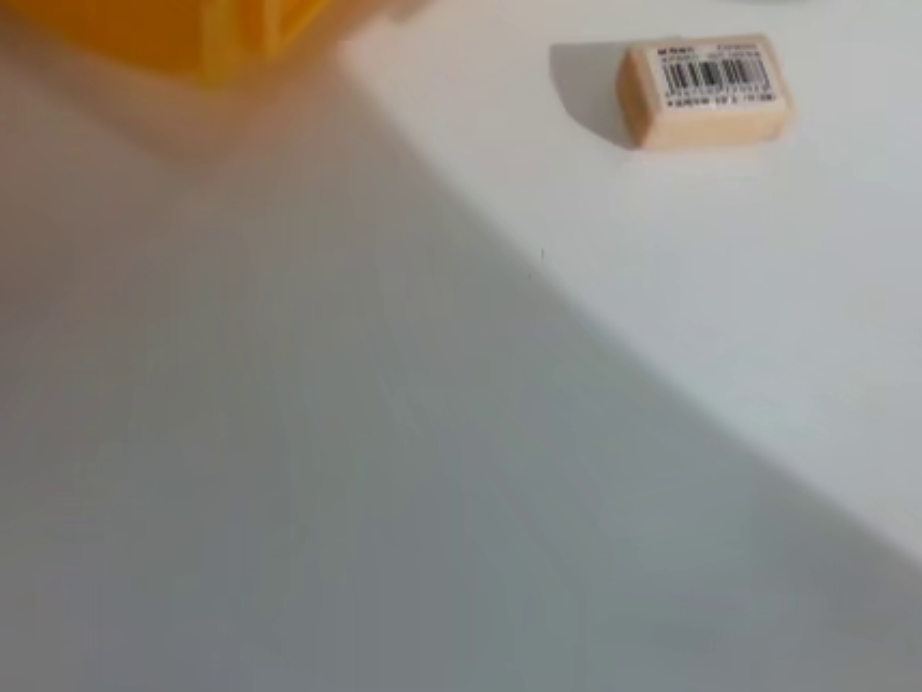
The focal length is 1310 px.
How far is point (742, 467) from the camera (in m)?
0.253
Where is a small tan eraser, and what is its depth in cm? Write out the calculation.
Position in the image: (708, 89)
Opposite edges: (620, 98), (787, 87)
Apparent size = sqrt((787 - 620)^2 + (98 - 87)^2) = 167 px
Physical size: about 3.4 cm
Depth = focal length * physical size / apparent size = 1310 * 3.4 / 167 = 26.7 cm
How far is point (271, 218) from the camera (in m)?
0.271
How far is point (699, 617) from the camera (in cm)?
23.9
